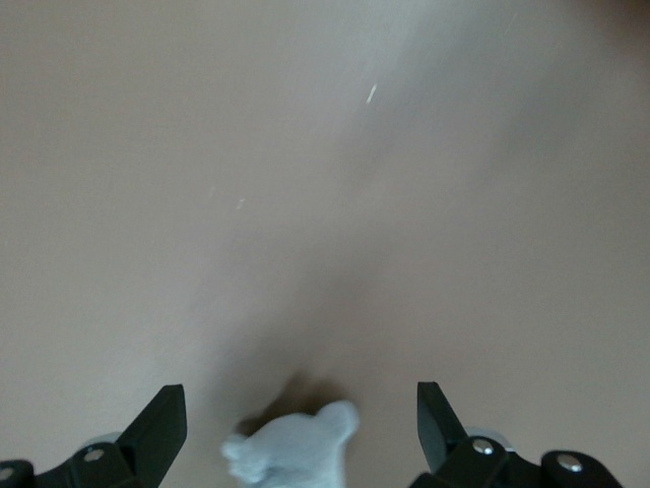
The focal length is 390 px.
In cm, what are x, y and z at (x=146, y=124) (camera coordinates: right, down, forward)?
(-13.8, -9.3, 29.9)

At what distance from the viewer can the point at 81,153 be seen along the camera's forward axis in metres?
0.303

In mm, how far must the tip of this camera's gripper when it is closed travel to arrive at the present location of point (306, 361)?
177

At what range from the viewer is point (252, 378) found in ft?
1.112

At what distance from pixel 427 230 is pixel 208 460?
281mm

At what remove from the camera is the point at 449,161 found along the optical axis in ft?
0.997

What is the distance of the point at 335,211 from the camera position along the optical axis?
0.312m

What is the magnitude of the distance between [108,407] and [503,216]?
0.374 metres

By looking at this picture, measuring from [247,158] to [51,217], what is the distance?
166mm

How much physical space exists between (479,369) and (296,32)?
31.0cm

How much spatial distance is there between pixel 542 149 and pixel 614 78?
0.071 m

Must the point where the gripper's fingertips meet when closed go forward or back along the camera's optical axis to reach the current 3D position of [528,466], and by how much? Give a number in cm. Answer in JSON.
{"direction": "back", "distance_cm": 6.1}

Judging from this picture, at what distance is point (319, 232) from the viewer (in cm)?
31.5

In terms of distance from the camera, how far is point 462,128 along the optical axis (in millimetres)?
299

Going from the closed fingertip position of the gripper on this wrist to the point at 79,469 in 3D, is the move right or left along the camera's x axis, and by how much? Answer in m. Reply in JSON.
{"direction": "left", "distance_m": 0.051}

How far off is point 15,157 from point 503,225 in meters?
0.387

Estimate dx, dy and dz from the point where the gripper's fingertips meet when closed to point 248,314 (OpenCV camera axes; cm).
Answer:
(-5.5, -0.2, 16.5)

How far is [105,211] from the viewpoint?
312mm

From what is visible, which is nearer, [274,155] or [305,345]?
[274,155]

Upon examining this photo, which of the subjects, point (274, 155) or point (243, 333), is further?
point (243, 333)

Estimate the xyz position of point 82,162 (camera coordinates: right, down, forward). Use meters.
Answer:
(-0.191, -0.065, 0.304)

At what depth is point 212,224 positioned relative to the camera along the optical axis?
31.4 cm

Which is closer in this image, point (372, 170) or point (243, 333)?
point (372, 170)

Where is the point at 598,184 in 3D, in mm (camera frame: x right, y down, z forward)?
(214, -48, 307)

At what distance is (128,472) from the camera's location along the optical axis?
0.306 feet
